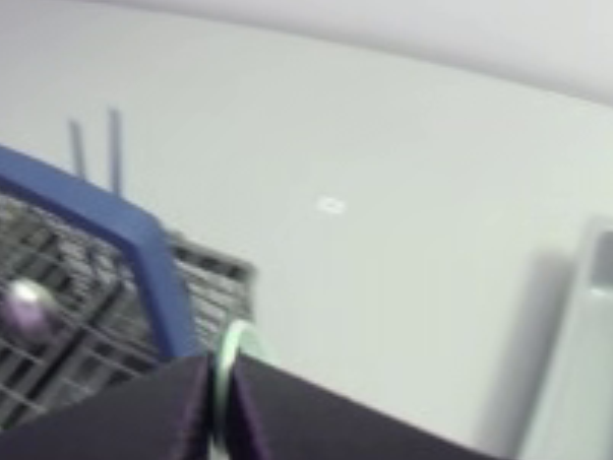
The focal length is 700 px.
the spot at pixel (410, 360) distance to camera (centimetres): 46
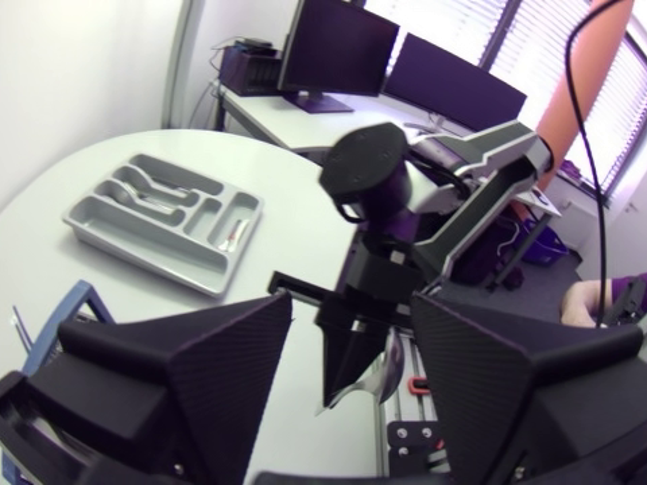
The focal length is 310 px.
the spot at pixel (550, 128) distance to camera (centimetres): 160
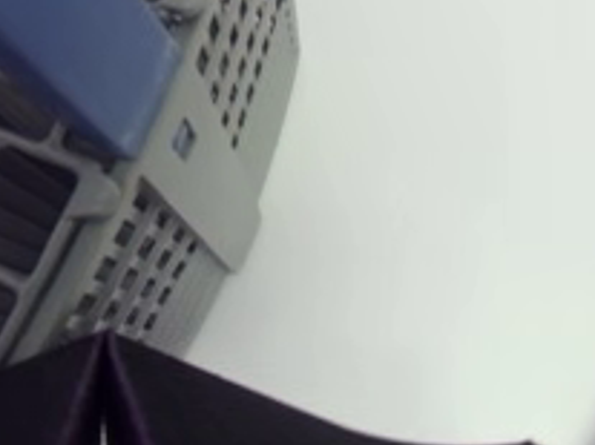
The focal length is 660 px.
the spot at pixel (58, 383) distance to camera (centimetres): 7
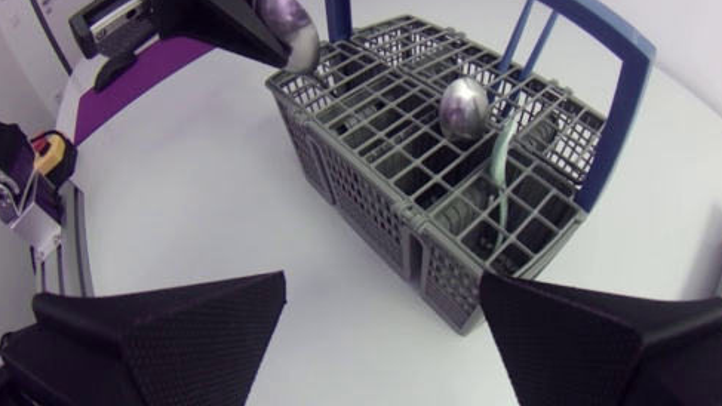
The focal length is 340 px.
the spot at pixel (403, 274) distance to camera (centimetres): 24
